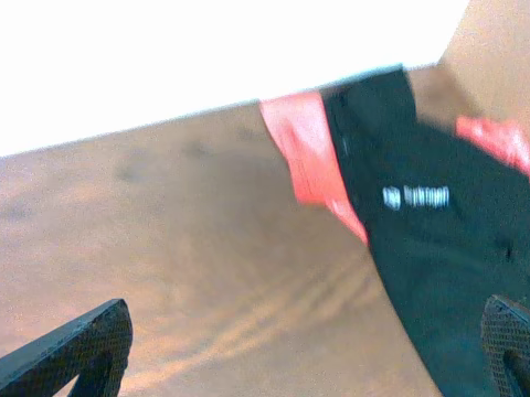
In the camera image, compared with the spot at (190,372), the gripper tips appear higher.
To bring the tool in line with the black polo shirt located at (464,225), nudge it right.
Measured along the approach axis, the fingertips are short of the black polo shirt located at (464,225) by 32.2 centimetres.
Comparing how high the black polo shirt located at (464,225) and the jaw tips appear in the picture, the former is higher.
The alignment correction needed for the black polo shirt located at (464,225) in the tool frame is 20.0 centimetres right and 14.7 centimetres down.
